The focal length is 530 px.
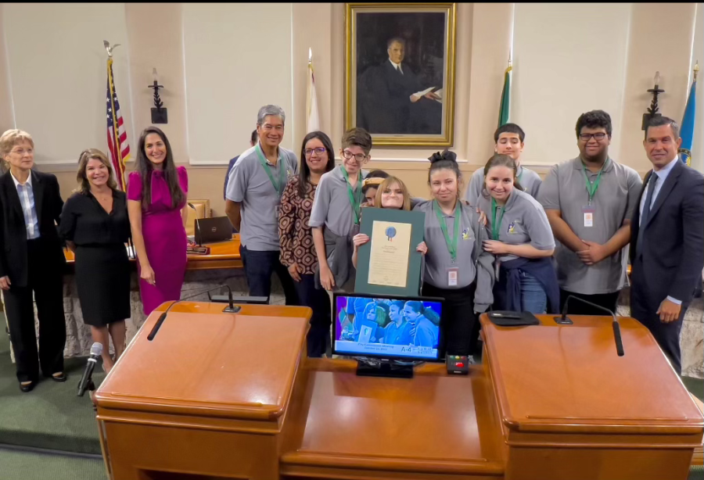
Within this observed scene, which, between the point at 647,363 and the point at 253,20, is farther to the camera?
the point at 253,20

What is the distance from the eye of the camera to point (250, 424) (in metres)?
1.39

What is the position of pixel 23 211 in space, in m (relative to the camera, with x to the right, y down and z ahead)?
(-1.89, -0.16, 3.07)

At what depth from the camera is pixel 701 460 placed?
6.16 ft

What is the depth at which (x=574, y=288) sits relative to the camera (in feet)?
9.18

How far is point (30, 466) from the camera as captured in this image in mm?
2711

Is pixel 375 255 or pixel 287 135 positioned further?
pixel 287 135

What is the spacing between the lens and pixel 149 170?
302cm

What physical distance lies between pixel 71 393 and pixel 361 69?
13.2ft

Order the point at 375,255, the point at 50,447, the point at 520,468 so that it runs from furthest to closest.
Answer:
1. the point at 50,447
2. the point at 375,255
3. the point at 520,468

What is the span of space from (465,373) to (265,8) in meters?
4.96

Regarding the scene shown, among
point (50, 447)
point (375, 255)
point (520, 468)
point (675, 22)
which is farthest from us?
point (675, 22)

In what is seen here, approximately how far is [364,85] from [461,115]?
3.53 ft

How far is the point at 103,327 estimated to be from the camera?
3.22m

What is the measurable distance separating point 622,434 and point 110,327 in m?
2.88

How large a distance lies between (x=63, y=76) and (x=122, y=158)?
1.10 meters

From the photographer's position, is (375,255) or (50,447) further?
(50,447)

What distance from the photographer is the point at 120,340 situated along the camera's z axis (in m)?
3.29

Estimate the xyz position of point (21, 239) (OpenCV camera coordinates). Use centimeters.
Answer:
(-189, 0, 306)

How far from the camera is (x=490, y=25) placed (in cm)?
540

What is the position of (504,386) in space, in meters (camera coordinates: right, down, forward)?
(0.41, 0.39, 1.43)

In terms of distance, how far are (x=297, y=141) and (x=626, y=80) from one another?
3432mm

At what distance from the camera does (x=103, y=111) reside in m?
5.68
